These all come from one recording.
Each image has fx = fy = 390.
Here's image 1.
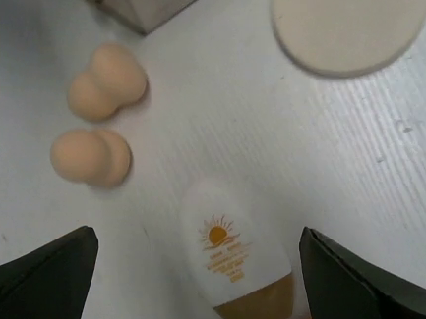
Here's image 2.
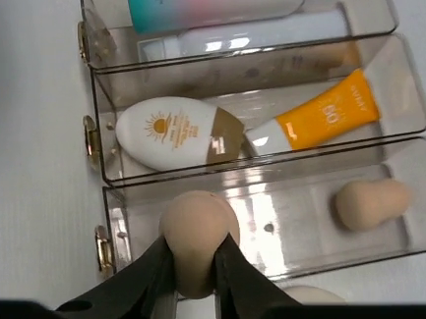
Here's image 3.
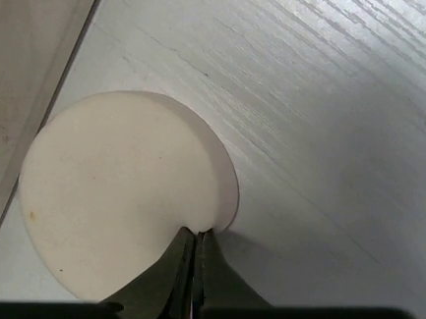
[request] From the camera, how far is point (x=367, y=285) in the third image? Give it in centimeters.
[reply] Around 13.0 cm
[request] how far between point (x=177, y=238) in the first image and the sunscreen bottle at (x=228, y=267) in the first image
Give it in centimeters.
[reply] Around 5.0 cm
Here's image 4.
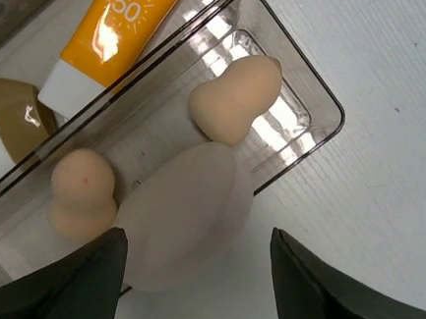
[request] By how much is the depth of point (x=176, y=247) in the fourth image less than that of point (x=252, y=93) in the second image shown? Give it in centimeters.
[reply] 16.5 cm
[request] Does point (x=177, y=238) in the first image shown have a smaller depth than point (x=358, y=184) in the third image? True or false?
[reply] False
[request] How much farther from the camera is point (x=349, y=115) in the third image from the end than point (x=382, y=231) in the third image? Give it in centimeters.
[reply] 18.5 cm
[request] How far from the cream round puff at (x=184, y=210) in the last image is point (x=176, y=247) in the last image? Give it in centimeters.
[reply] Around 1.7 cm
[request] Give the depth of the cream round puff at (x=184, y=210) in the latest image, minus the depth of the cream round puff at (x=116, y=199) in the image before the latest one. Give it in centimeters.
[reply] 2.7 cm
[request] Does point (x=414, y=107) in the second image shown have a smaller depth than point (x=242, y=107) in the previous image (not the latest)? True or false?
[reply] False
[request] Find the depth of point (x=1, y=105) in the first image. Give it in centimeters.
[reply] Around 29.8 cm
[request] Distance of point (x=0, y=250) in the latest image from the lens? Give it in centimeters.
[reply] Around 24.9 cm
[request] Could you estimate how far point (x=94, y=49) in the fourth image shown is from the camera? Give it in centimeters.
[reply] Around 21.3 cm
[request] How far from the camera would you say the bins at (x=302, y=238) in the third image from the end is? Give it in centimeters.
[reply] Around 30.1 cm
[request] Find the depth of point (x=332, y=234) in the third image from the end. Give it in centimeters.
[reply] Around 30.2 cm
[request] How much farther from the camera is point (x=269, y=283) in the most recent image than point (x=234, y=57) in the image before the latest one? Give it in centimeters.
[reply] 11.1 cm
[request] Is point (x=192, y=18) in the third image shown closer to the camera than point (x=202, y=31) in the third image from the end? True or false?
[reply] True
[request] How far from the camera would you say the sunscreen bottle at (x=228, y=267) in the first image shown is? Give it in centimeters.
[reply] Around 22.4 cm
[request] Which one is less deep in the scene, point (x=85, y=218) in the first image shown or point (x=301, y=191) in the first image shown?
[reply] Point (x=301, y=191) in the first image shown
